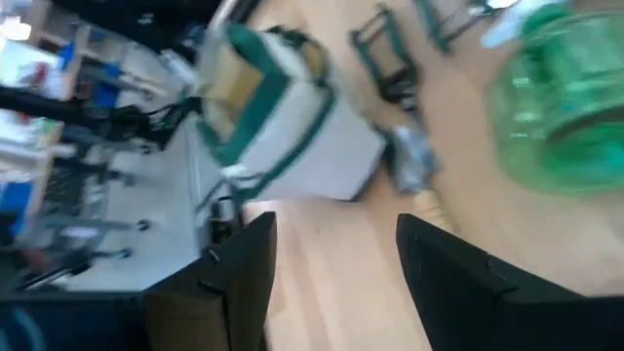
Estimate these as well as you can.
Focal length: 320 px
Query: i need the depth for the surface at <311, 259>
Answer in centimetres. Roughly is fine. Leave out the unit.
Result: 35
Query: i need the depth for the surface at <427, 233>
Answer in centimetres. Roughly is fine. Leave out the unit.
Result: 9
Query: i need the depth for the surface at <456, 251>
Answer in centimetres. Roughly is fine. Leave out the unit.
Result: 8
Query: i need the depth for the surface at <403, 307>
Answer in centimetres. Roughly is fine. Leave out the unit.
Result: 26
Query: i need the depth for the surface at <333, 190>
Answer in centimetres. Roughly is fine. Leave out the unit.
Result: 29
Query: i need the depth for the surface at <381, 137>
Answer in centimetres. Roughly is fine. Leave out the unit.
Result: 28
